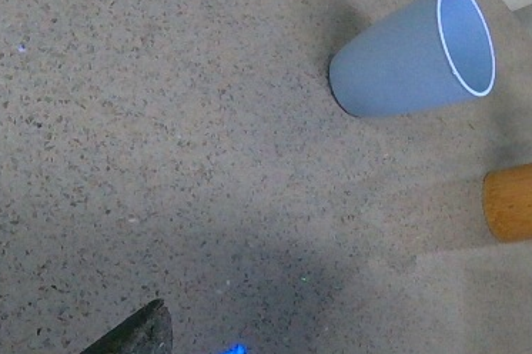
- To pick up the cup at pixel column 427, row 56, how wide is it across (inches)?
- About 2.7 in.
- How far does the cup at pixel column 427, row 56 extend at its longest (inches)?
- Best guess, 4.7 in.
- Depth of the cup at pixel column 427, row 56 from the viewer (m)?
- The cup at pixel column 427, row 56 sits about 0.359 m away.
